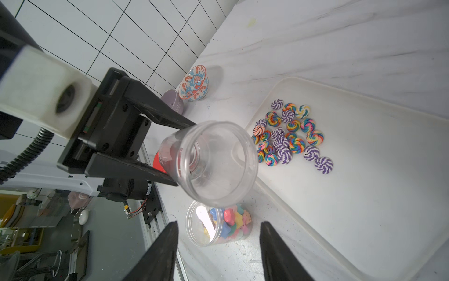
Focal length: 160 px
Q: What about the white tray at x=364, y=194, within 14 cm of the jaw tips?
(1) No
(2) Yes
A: 1
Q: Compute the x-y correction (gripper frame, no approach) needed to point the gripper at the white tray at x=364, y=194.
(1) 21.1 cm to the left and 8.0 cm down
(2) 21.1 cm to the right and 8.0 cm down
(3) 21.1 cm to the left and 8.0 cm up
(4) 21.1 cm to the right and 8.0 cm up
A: 2
